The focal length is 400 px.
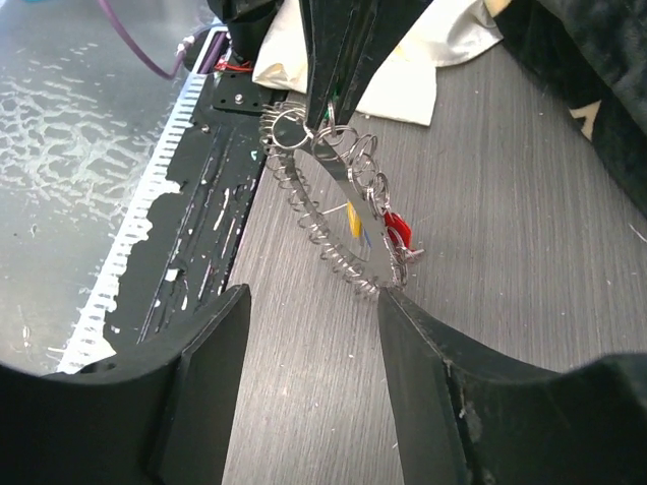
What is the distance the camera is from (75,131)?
474 mm

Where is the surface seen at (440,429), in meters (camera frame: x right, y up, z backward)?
(0.022, -0.036, -0.076)

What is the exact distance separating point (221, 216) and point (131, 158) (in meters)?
0.137

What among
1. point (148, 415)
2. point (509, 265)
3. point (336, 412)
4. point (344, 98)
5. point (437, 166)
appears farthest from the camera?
point (437, 166)

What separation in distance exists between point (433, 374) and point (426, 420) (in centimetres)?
1.3

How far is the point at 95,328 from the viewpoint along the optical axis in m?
0.370

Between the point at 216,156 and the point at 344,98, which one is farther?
the point at 216,156

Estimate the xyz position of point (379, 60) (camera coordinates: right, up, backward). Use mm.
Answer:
(21, 68, -149)

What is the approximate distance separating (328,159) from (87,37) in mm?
543

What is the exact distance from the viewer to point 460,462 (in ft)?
0.228

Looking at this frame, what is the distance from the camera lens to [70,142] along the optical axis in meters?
0.467

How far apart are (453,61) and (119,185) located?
16.01 inches

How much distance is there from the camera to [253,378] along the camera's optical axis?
34.4 cm

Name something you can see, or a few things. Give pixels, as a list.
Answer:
- red key (396, 228)
- coil (322, 228)

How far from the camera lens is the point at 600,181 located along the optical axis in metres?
0.402

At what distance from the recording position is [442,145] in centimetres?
43.3

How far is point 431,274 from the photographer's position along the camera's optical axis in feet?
1.225

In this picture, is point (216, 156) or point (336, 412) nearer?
point (336, 412)
